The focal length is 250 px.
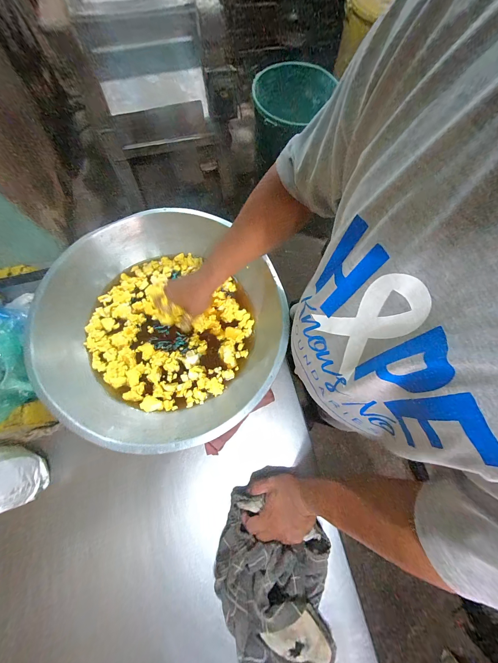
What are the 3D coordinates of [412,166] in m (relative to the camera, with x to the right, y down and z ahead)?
(0.110, -0.111, 0.164)

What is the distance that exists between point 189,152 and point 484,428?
1685 mm

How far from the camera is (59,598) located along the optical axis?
71.1cm

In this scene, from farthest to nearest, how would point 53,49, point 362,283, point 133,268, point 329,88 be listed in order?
point 329,88, point 53,49, point 133,268, point 362,283

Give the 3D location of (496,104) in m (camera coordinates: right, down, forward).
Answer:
(0.130, -0.120, 0.127)

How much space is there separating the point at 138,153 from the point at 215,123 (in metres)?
0.432

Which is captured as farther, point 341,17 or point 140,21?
point 341,17

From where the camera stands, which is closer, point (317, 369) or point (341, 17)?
point (317, 369)

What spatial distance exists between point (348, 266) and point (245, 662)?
626 mm

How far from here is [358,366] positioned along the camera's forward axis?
266 mm

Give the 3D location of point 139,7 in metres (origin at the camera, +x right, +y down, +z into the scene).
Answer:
(-0.397, -1.176, 0.879)

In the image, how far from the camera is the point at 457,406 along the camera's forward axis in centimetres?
16.5

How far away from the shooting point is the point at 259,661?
405 millimetres

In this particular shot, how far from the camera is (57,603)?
703 mm

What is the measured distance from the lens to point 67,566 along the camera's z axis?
0.766 m

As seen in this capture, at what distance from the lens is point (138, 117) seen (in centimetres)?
111.6

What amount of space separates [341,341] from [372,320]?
0.056 meters

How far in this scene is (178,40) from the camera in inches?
46.63

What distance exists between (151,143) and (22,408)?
1357mm

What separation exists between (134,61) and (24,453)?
66.01 inches

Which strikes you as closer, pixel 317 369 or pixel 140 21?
pixel 317 369

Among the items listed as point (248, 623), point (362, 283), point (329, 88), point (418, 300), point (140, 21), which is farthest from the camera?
point (329, 88)

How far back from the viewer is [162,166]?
1394 millimetres
